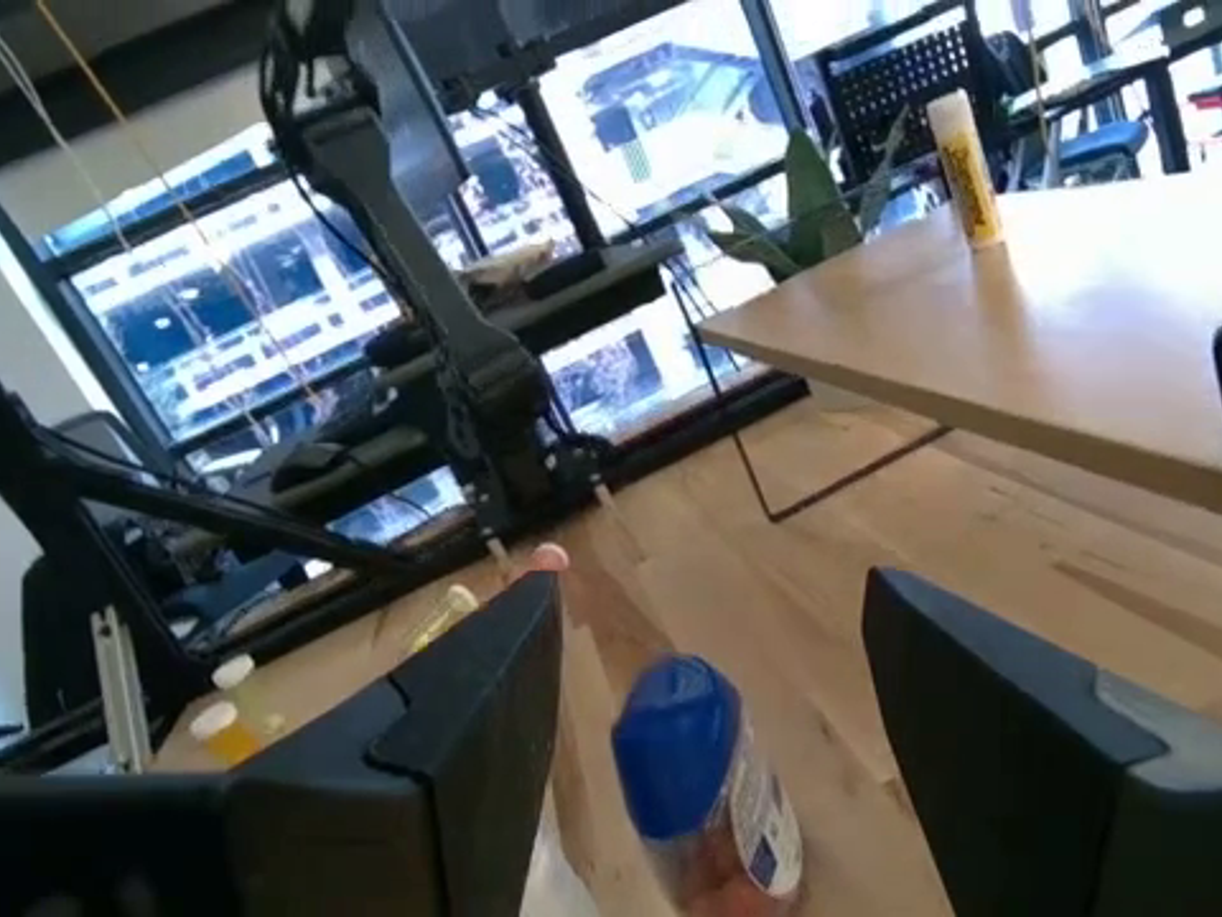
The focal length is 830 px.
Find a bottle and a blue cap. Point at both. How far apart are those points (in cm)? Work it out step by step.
Bottle: pixel (701, 790), depth: about 25.6 cm
Blue cap: pixel (673, 739), depth: about 26.1 cm
Offset in the image plane: about 1.7 cm
Depth offset = 26.1 - 25.6 = 0.5 cm
Distance = sqrt(offset in the image plane^2 + depth offset^2) = sqrt(1.7^2 + 0.5^2) = 1.8 cm
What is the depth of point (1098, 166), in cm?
267.7
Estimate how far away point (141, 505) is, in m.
0.677
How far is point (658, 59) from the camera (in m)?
2.983
